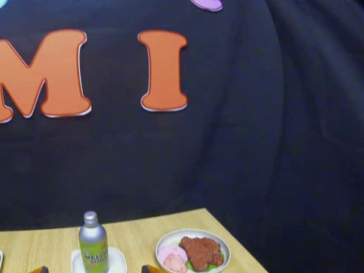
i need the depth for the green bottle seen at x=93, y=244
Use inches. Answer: From where the picture was taken, the green bottle seen at x=93, y=244 is about 15.4 inches away.
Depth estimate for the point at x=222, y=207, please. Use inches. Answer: Looking through the camera, the point at x=222, y=207 is about 36.7 inches away.
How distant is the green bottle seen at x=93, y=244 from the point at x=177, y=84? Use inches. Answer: The segment joining the point at x=177, y=84 and the green bottle seen at x=93, y=244 has a length of 22.9 inches.
